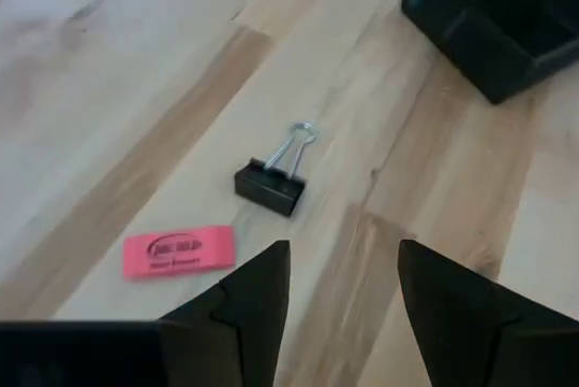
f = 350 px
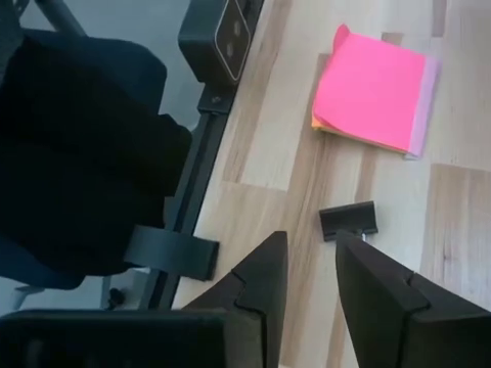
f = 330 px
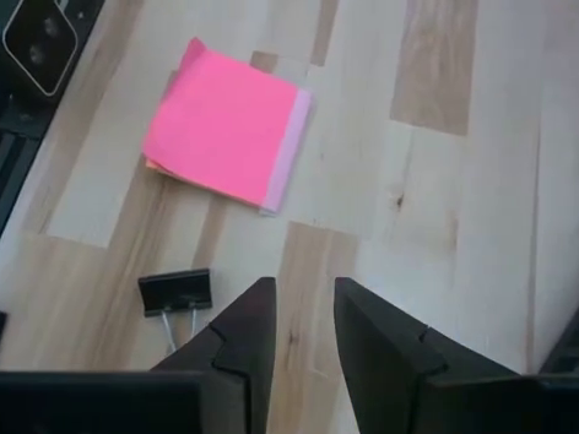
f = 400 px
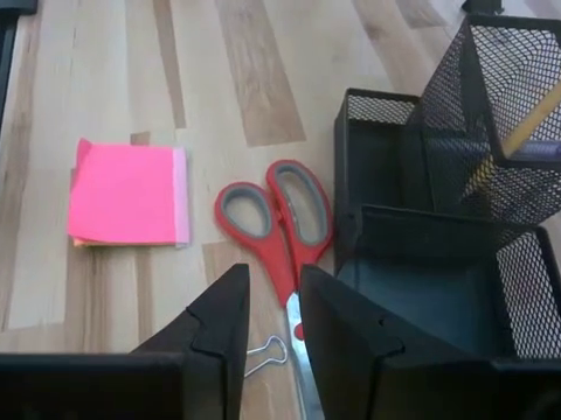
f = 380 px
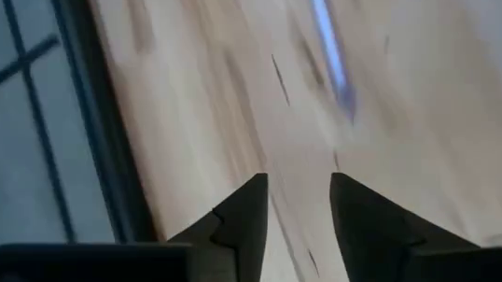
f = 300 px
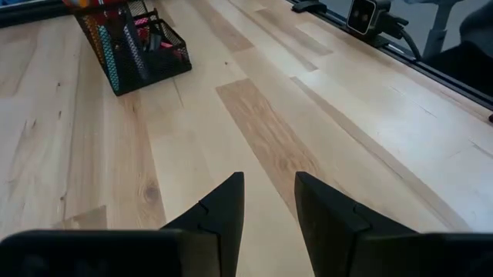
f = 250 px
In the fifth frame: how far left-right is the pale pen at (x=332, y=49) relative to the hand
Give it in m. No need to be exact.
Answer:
0.02m to the right
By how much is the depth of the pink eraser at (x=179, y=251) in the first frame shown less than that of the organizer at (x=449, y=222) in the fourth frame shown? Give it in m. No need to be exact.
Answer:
0.05m
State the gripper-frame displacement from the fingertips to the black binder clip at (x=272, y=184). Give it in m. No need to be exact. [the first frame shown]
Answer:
0.03m to the left / 0.00m up / 0.07m forward
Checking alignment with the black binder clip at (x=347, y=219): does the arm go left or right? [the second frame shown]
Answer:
Right
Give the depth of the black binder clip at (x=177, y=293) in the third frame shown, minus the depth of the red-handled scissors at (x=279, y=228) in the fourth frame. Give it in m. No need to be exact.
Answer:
-0.07m
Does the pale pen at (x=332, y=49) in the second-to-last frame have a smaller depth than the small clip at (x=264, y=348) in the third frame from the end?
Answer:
Yes
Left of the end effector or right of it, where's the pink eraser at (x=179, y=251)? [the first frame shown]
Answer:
Left
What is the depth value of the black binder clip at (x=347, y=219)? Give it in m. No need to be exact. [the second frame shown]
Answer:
~0.20m
